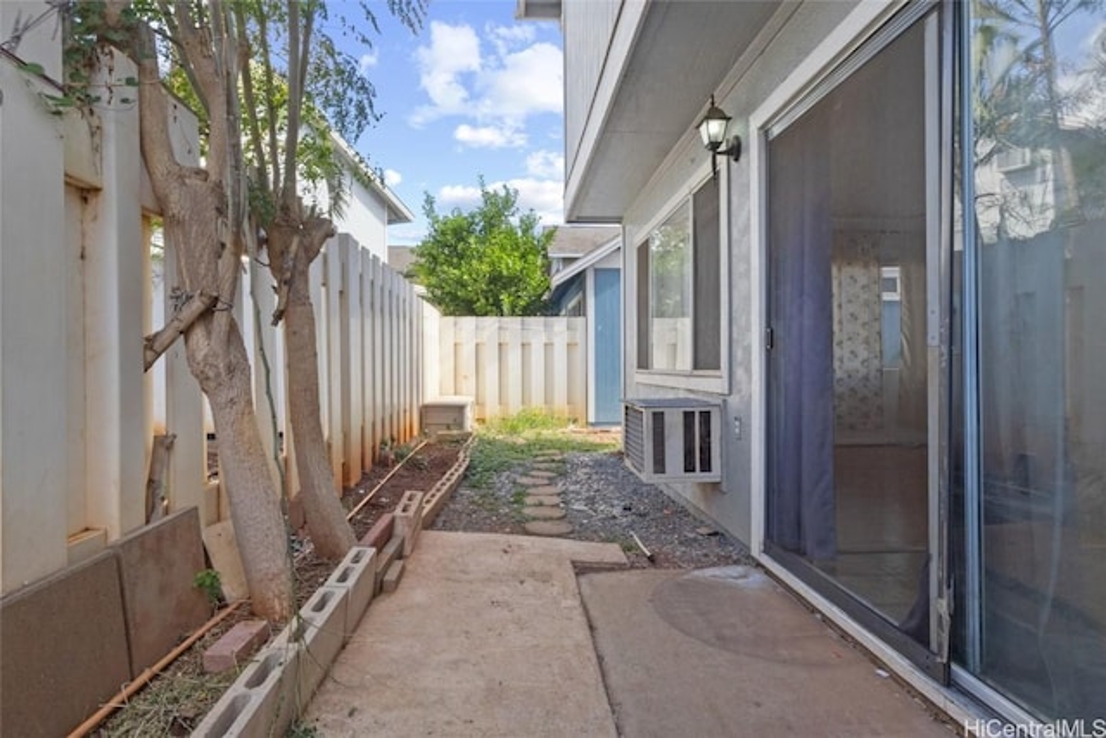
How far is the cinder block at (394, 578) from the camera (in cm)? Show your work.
Opposite edges: (401, 559), (384, 593)
Actual size ≈ 17.9 cm
Apparent size = √((401 − 384)² + (593 − 559)²) = 38 px
Focal length ≈ 640 px
Distance = focal length × actual size / apparent size = 640 × 17.9 / 38 = 301.5 cm
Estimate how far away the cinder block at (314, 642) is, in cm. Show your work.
Opposite edges: (343, 587), (294, 710)
Actual size ≈ 44.0 cm
Apparent size = √((343 − 294)² + (710 − 587)²) = 132 px
Distance = focal length × actual size / apparent size = 640 × 44.0 / 132 = 213.3 cm
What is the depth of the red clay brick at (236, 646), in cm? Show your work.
Opposite edges: (205, 671), (266, 620)
Actual size ≈ 26.3 cm
Apparent size = √((266 − 205)² + (671 − 620)²) = 80 px
Distance = focal length × actual size / apparent size = 640 × 26.3 / 80 = 210.4 cm
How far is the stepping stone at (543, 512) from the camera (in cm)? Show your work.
Opposite edges: (522, 512), (565, 512)
Actual size ≈ 32.0 cm
Apparent size = 565 − 522 = 43 px
Distance = focal length × actual size / apparent size = 640 × 32.0 / 43 = 476.3 cm
